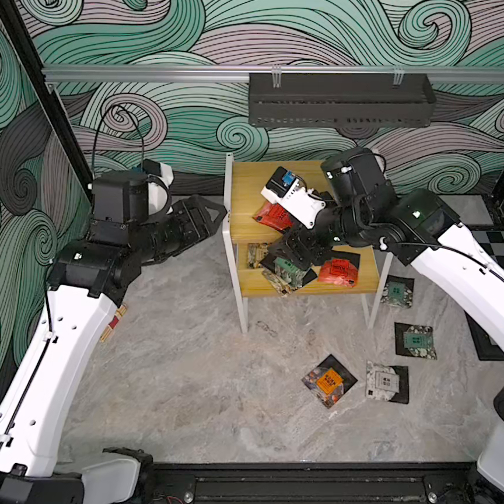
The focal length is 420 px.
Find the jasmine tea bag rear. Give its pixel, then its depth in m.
(410, 339), 0.947 m
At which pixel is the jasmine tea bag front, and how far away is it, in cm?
(398, 291), 102.2 cm
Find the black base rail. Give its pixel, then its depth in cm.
(352, 494), 76.6 cm
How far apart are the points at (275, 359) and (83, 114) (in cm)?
77.1
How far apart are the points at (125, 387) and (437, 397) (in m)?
0.645
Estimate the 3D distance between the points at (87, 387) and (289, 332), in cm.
43.8
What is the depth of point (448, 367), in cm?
91.4
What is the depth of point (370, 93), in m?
0.970
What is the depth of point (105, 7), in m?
0.875
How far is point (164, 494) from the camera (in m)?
0.748
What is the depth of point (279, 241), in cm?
62.2
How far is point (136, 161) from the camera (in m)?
1.183
